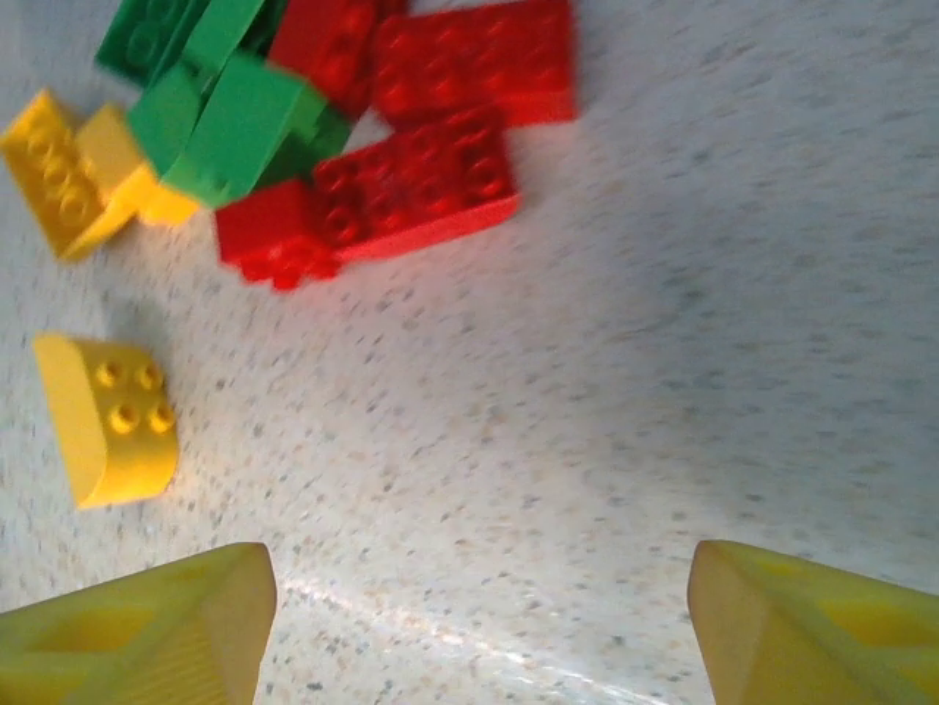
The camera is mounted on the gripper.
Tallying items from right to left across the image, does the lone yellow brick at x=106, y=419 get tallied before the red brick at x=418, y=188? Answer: no
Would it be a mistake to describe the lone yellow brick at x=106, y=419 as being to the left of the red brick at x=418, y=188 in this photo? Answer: no
